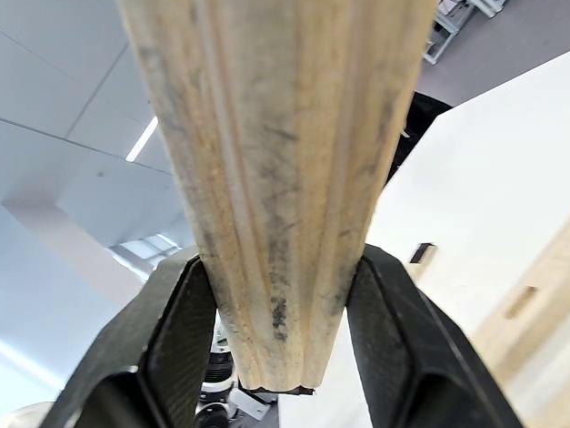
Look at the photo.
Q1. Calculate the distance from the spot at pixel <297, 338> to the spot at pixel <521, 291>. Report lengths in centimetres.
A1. 23.4

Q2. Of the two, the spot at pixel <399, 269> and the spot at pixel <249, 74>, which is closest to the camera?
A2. spot at pixel <249, 74>

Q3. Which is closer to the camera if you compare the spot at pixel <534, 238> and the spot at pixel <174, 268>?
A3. spot at pixel <174, 268>

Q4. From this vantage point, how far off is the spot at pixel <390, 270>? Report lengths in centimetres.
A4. 7.0

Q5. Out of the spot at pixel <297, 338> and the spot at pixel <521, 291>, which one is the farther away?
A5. spot at pixel <521, 291>

